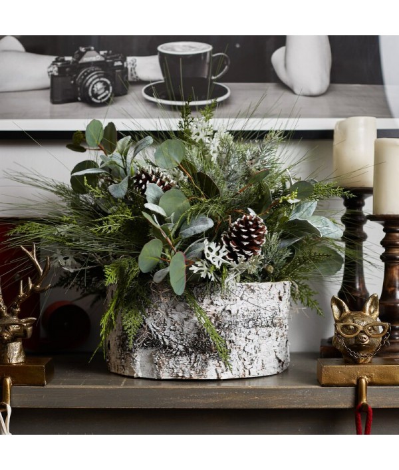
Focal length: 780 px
- Compute the depth of the dark turned wood candle stand seen at <352, 259> in camera coordinates. Answer in centimetres. No need to be exact. Answer in a sentence.
- That's 137 cm.
- How broad is the evergreen arrangement? Answer in centimetres. No need to be exact. Tell me briefly.
- The evergreen arrangement: about 49 cm.
- Does the deer antler seen at <30, 283> measure wider than 7 cm across? Yes or no?
- No.
- What length does the birch bark planter have? Answer in centimetres. No need to be exact. Tell me briefly.
- Approximately 28 cm.
